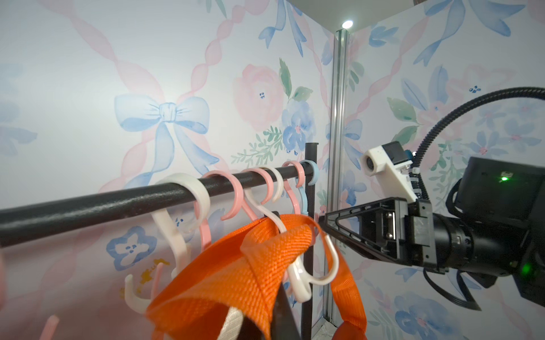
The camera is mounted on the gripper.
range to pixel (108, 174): 26.6 cm
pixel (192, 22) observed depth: 32.4 cm
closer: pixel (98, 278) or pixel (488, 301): Pixel (98, 278)
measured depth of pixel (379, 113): 56.6 cm
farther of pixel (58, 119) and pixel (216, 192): Pixel (58, 119)
